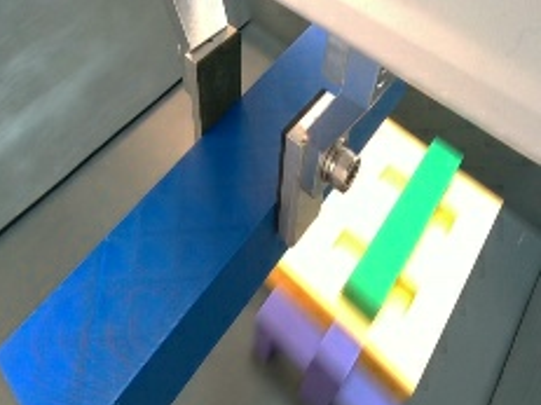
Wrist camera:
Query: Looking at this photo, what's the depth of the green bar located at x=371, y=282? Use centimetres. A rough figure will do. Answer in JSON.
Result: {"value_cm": 36}
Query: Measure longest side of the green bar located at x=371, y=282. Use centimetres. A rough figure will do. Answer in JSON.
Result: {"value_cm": 20}
